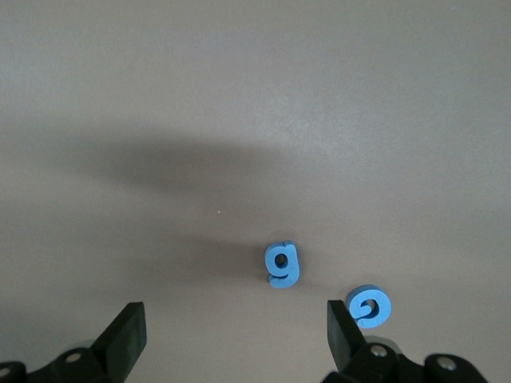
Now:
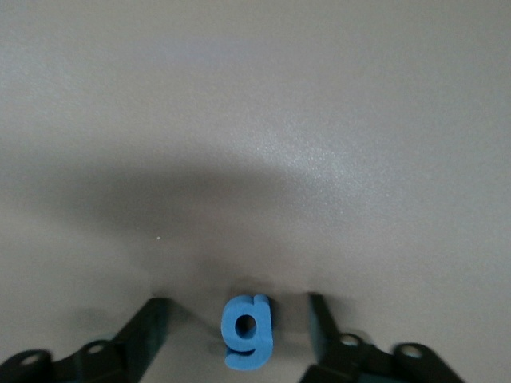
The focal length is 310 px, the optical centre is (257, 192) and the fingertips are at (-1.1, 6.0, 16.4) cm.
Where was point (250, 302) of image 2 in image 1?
[283, 245]
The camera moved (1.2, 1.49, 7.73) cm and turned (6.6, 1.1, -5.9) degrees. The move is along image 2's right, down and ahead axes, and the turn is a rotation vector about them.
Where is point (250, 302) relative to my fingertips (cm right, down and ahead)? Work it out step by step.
Same point in image 1: (283, 245)
Lens distortion: small
Without the rotation = (283, 245) rotated by (-6.6, -1.1, 5.9) degrees = (270, 285)
Disparity in x = 270 - 250 = 20 px
Pixels from centre = 270 - 257 = 13 px
Depth = (focal length * move right - pixels from centre * move ahead) / disparity = (310 * 1.2 - 13 * 7.73) / 20 = (372 - 100.49) / 20 = 271.51 / 20 = 13.6 cm
Right of the camera = (x - centre x) * depth / focal length = (250 - 257) * 13.6 / 310 = -0.3 cm
Down from the camera = (y - centre y) * depth / focal length = (302 - 192) * 13.6 / 310 = 4.8 cm
Offset = (right, down, depth) - fingertips = (-0.3, 4.8, 13.6) - (-1.1, 6.0, 16.4) = (0.8, -1.2, -2.8) cm
Between the fingers? maybe
